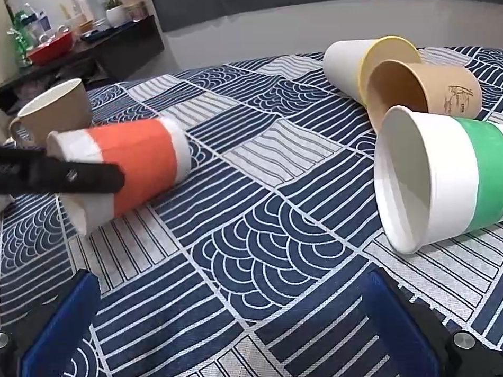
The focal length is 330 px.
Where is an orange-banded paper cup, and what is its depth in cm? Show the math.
Position in the image: (149, 149)
Opposite edges: (111, 124), (134, 207)
Apparent size = sqrt((134 - 111)**2 + (207 - 124)**2) = 86 px
Physical size ~ 6.0 cm
Distance from the camera = focal length * physical size / apparent size = 330 * 6.0 / 86 = 23.0 cm
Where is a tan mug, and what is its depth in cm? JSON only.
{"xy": [64, 108], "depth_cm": 36.1}
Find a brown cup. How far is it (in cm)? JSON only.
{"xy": [438, 89], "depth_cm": 18.1}
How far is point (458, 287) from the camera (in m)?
0.128
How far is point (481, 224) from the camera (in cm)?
12.6
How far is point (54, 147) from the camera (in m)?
0.189
